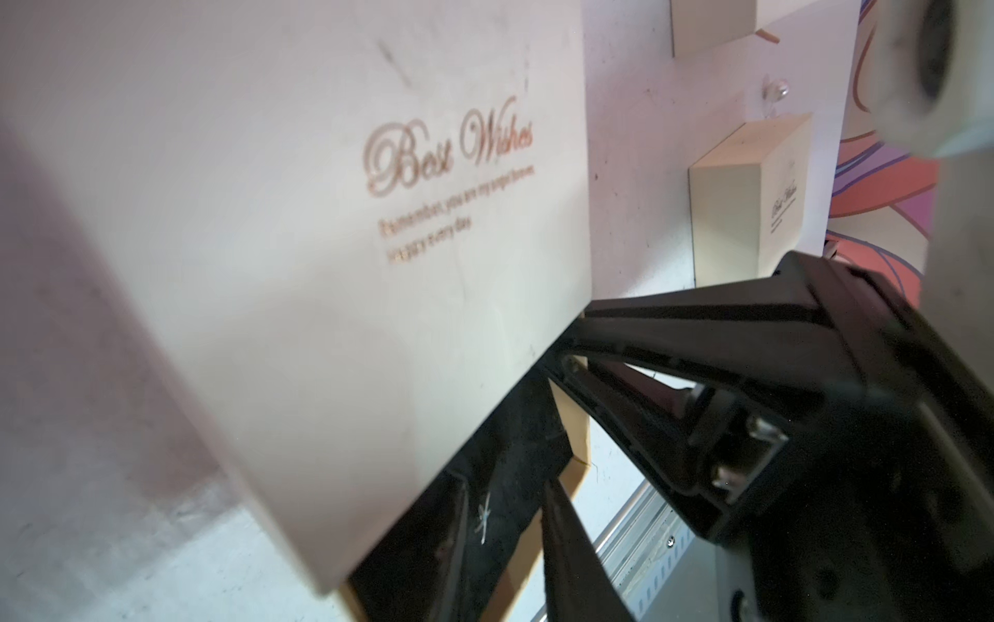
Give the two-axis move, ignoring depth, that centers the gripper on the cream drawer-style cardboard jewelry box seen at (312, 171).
Left: 0.024 metres, then up: 0.082 metres.
